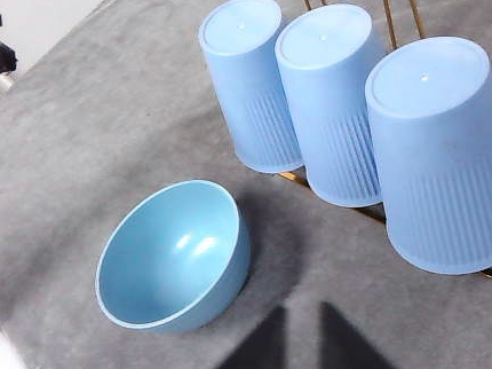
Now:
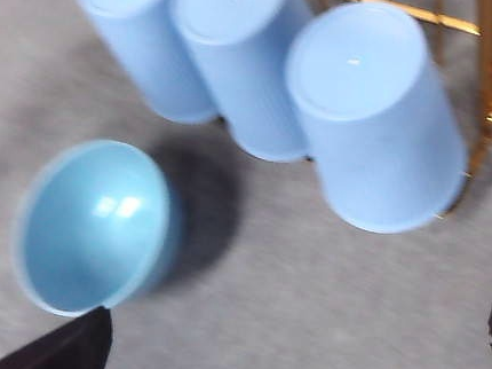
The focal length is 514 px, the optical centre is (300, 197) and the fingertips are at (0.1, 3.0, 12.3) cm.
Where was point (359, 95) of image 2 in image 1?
[426, 100]
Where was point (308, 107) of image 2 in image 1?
[379, 107]
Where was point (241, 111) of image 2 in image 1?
[319, 142]
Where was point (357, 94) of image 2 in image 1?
[425, 99]
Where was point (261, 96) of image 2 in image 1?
[338, 125]
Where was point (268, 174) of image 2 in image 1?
[336, 230]
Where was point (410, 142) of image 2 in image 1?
[472, 153]
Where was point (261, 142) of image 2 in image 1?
[333, 182]
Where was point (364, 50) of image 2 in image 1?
[434, 70]
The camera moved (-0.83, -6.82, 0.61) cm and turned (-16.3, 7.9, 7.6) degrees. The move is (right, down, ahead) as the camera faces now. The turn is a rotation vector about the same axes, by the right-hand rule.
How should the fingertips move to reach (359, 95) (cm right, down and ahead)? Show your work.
Same point in image 1: (426, 100)
Lens distortion: small
Without the rotation = (426, 100) rotated by (16.3, -7.9, -7.6) degrees = (337, -73)
Parallax in y = -73 − 95 = -168 px
Pixels from centre = -73 − 197 = -270 px
Depth = (focal length × move down − pixels from centre × move ahead) ÷ parallax = (514 × (-6.82) − (-270) × 0.61) ÷ (-168) = (-3505.48 − (-164.7)) ÷ (-168) = -3340.78 ÷ (-168) = 19.9 cm
Right of the camera = (x − centre x) × depth ÷ focal length = (359 − 300) × 19.9 ÷ 514 = 2.3 cm
Down from the camera = (y − centre y) × depth ÷ focal length = (95 − 197) × 19.9 ÷ 514 = -3.9 cm
From the fingertips = (right, down, depth) − fingertips = (2.3, -3.9, 19.9) − (0.1, 3.0, 12.3) = (2.2, -6.9, 7.6) cm
Is that point where the fingertips would close? no
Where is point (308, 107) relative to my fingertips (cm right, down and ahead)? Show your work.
Same point in image 1: (379, 107)
Lens distortion: small
Without the rotation = (379, 107) rotated by (16.3, -7.9, -7.6) degrees = (287, -60)
Parallax in y = -60 − 107 = -167 px
Pixels from centre = -60 − 197 = -257 px
Depth = (focal length × move down − pixels from centre × move ahead) ÷ parallax = (514 × (-6.82) − (-257) × 0.61) ÷ (-167) = (-3505.48 − (-156.77)) ÷ (-167) = -3348.71 ÷ (-167) = 20.1 cm
Right of the camera = (x − centre x) × depth ÷ focal length = (308 − 300) × 20.1 ÷ 514 = 0.3 cm
Down from the camera = (y − centre y) × depth ÷ focal length = (107 − 197) × 20.1 ÷ 514 = -3.5 cm
From the fingertips = (right, down, depth) − fingertips = (0.3, -3.5, 20.1) − (0.1, 3.0, 12.3) = (0.2, -6.5, 7.8) cm
Is that point where the fingertips would close? no
